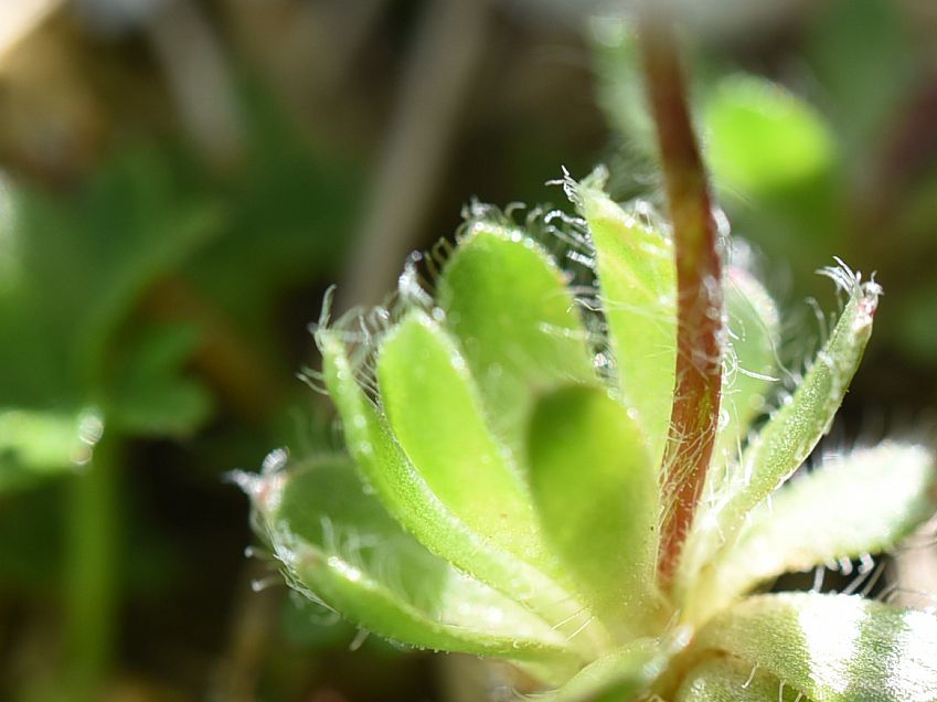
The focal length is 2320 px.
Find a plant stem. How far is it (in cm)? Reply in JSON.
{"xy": [691, 297], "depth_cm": 4.3}
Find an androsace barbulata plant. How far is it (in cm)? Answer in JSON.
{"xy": [618, 550], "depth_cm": 4.3}
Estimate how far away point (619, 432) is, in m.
0.04
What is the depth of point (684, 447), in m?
0.04
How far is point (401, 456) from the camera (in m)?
0.04
